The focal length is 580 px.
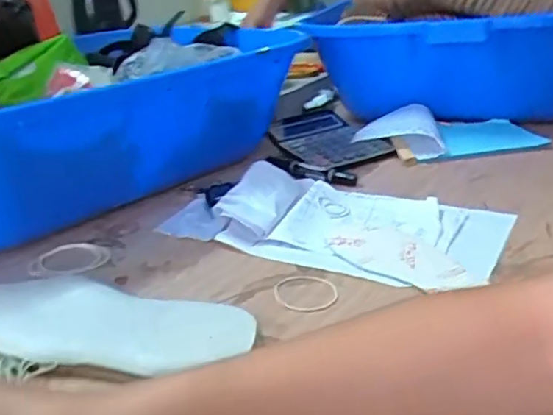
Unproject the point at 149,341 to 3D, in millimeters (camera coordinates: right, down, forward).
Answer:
(-94, 100, 424)

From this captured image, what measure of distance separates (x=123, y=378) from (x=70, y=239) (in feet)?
0.871

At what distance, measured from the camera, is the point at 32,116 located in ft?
1.672

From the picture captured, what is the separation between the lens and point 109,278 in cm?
55.5

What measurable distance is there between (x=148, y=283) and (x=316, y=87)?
645 mm

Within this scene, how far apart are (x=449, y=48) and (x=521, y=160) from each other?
0.175 meters

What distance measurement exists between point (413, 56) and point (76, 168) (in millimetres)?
483

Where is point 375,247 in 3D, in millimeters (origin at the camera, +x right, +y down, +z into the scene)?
(95, 38, 561)

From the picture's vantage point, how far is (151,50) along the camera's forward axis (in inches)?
25.91

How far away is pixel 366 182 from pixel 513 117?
295 millimetres

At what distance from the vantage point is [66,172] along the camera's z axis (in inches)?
23.98

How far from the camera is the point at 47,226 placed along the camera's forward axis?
2.147 feet

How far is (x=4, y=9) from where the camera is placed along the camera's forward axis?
772 millimetres

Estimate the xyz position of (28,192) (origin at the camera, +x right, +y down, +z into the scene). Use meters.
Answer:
(-0.264, -0.016, 0.601)

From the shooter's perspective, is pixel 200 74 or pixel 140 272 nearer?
pixel 140 272

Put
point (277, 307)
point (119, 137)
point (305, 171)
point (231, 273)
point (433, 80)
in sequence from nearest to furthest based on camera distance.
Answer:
point (277, 307) < point (231, 273) < point (119, 137) < point (305, 171) < point (433, 80)

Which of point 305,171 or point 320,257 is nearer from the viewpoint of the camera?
point 320,257

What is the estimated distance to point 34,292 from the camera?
490 mm

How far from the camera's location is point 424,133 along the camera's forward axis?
802 mm

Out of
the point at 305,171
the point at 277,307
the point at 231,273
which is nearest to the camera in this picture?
the point at 277,307

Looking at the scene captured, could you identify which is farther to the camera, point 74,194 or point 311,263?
point 74,194

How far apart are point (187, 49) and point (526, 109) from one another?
1.639ft

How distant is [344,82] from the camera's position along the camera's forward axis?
946 mm
